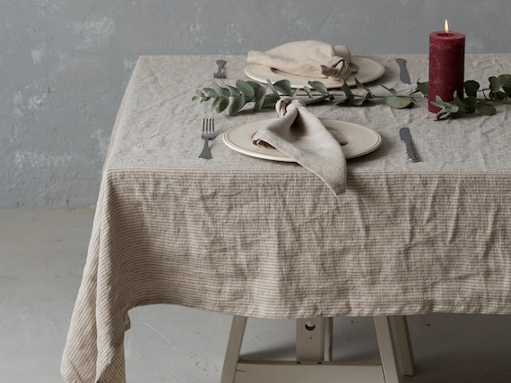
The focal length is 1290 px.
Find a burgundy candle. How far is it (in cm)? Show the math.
Position in the image: (446, 65)
Edge pixels: (437, 112), (446, 21)
Size in pixels = sqrt((446 - 437)**2 + (112 - 21)**2) = 91 px
True size ~ 17.3 cm
Distance from the camera = focal length * true size / size in pixels = 1290 * 17.3 / 91 = 245.2 cm
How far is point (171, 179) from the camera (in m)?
2.178
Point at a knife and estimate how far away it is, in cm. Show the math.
Position in the image: (408, 143)
Edge pixels: (402, 128), (413, 161)
Size in pixels = sqrt((413 - 402)**2 + (161 - 128)**2) = 35 px
True size ~ 6.3 cm
Distance from the camera = focal length * true size / size in pixels = 1290 * 6.3 / 35 = 232.2 cm
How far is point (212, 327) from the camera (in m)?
3.276
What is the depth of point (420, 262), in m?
2.181
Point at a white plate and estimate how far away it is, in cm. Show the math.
Position in the image: (338, 129)
Edge pixels: (223, 140), (381, 140)
Size in pixels = 381 - 223 = 158 px
True size ~ 28.0 cm
Distance from the camera = focal length * true size / size in pixels = 1290 * 28.0 / 158 = 228.6 cm
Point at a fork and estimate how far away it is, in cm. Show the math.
Position in the image: (207, 137)
Edge pixels: (205, 158), (209, 118)
Size in pixels = sqrt((209 - 205)**2 + (158 - 118)**2) = 40 px
True size ~ 7.4 cm
Distance from the camera = focal length * true size / size in pixels = 1290 * 7.4 / 40 = 238.7 cm
